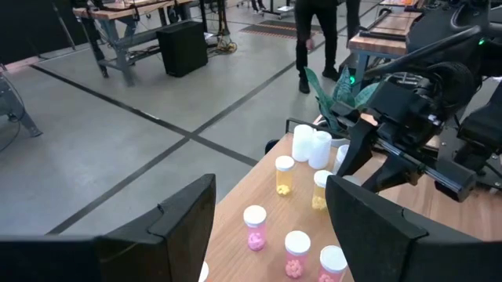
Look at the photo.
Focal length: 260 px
- I'd like to know the width of the white cap at (x=296, y=242).
- Around 2.6 cm
- What distance separates the pink bottle at (x=255, y=212) from the white cap at (x=296, y=242)?
- Around 5.9 cm
- Depth reading at the pink bottle at (x=255, y=212)?
- Around 29.9 cm
